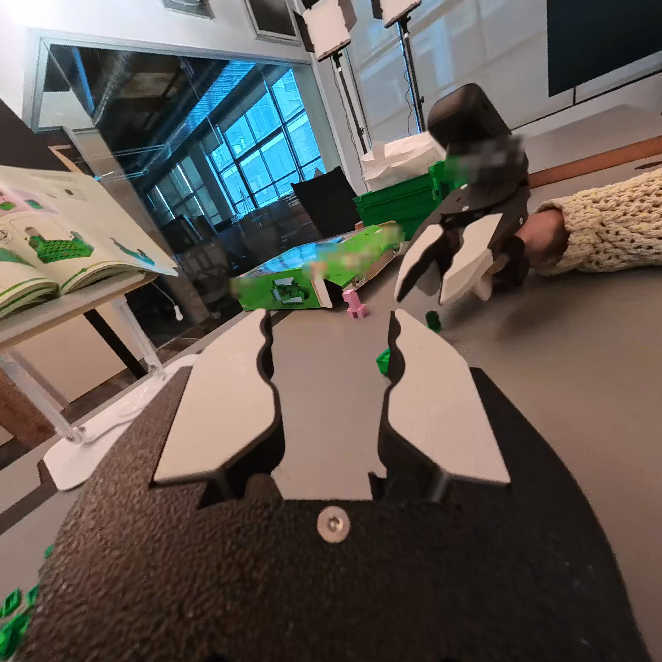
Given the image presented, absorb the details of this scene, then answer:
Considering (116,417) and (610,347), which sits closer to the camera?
(610,347)

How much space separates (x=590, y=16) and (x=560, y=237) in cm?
269.2

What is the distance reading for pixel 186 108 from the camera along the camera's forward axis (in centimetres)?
411.0

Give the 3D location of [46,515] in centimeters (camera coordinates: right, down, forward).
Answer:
(-26.9, 17.4, 26.2)

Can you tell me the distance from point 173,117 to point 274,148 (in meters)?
1.51

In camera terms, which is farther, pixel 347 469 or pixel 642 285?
pixel 642 285

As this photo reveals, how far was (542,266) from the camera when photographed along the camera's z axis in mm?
282

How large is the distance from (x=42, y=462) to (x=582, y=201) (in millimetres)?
670

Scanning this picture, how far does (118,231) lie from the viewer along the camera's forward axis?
40.2cm

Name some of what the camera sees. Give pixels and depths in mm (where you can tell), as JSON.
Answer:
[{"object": "grey table", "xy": [537, 358], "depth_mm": 213}, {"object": "big glass partition", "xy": [186, 118]}, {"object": "smaller wooden side table", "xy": [64, 311], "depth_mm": 307}, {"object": "dark chair", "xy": [322, 204], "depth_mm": 1470}, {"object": "large dark screen", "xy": [601, 43], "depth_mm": 1720}]

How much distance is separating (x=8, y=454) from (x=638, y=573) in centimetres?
366.7

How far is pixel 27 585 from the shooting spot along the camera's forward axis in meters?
0.20

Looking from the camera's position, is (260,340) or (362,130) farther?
(362,130)

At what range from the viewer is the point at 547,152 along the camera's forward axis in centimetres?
83.1

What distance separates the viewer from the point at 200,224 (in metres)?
4.61

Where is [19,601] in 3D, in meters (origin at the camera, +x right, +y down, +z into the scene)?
(-0.214, 0.186, 0.191)

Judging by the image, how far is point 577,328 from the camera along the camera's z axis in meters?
0.23

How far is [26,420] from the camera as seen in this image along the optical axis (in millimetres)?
1721
